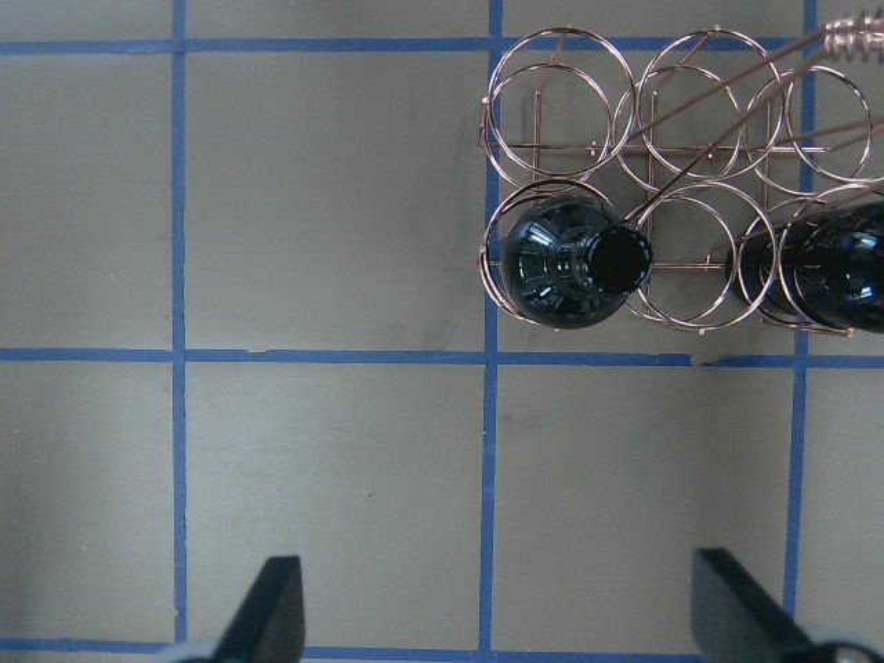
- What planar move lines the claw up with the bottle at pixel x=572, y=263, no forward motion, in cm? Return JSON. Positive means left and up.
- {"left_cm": -4.0, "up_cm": 7.7}
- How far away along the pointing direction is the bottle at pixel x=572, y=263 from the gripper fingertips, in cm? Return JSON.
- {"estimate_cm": 10.8}
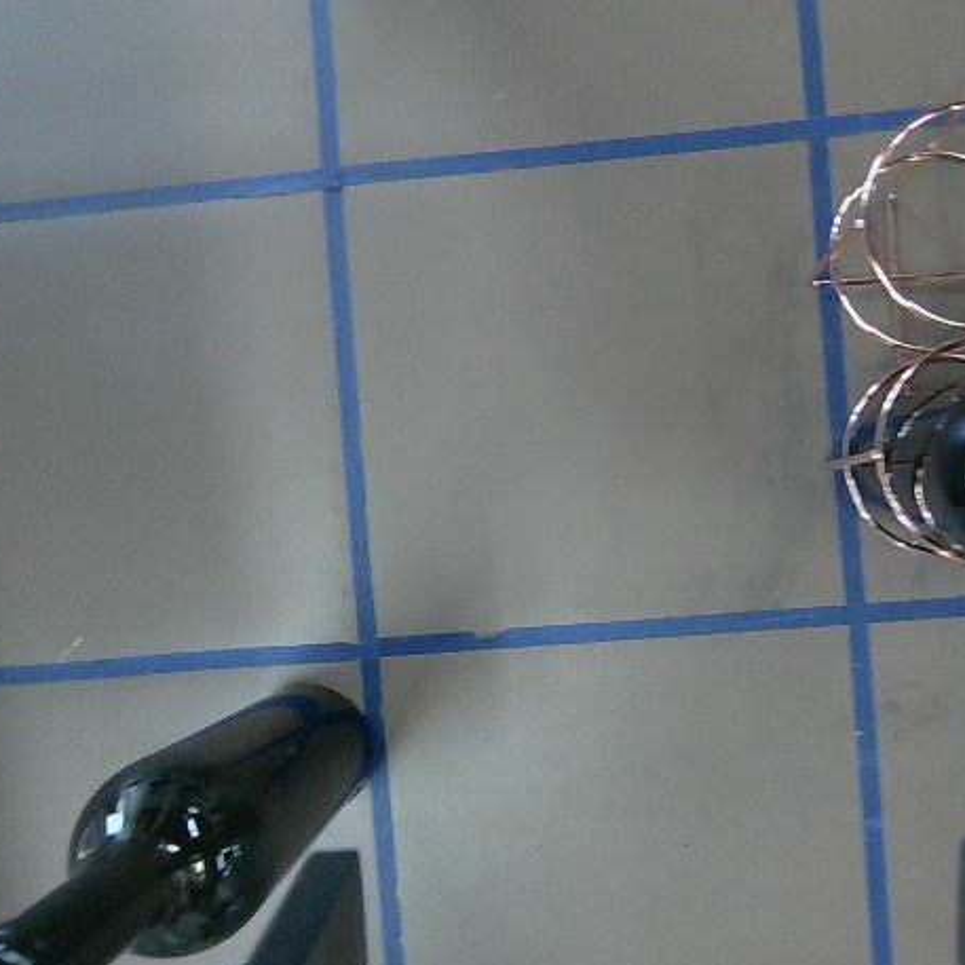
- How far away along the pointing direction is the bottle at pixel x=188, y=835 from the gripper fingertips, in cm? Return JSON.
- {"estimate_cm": 16.9}
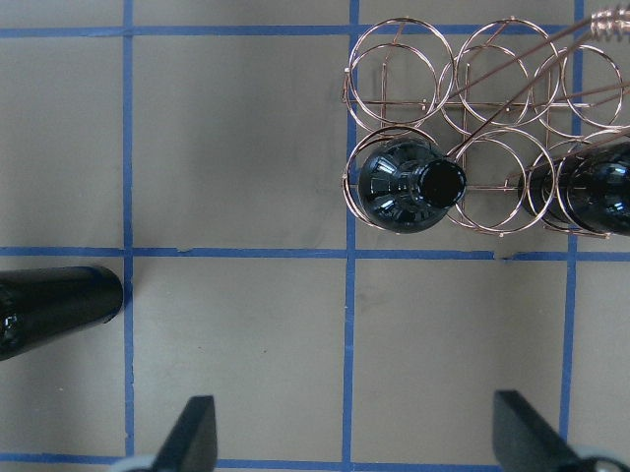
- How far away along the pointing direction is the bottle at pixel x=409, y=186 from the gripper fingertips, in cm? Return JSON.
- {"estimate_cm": 10.0}
